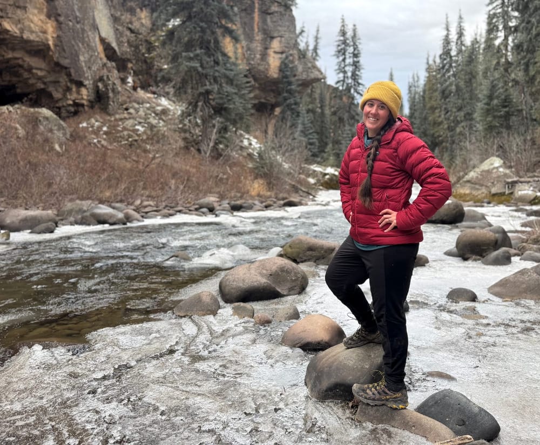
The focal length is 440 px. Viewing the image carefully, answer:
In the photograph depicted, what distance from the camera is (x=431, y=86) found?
61.9m

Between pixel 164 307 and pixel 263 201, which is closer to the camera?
pixel 164 307

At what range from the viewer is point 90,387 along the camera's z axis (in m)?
2.99

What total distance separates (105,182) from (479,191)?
1533cm

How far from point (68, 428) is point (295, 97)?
125 ft

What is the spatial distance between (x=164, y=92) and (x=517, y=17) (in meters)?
24.5

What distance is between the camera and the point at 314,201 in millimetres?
20172

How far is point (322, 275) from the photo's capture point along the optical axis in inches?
245

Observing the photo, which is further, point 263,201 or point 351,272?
point 263,201

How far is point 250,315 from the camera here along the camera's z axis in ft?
14.6

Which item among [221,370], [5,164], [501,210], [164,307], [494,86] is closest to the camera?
[221,370]

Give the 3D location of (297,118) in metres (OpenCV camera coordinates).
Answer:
(2.38, -9.07, 38.22)

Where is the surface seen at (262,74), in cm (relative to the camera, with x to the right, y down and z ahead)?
(-68, -1286, 3816)

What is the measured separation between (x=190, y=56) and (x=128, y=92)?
5752 mm

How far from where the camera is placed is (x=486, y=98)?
3197cm

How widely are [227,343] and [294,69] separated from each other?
38153mm

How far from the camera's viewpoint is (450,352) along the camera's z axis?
343 centimetres

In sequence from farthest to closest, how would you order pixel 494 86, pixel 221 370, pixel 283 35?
pixel 283 35
pixel 494 86
pixel 221 370

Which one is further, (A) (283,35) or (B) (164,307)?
(A) (283,35)

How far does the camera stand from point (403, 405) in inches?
99.0

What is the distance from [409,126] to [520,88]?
110 ft

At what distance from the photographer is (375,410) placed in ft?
8.41

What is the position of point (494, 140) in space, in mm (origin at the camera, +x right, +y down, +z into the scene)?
(12840, -4682, 25078)
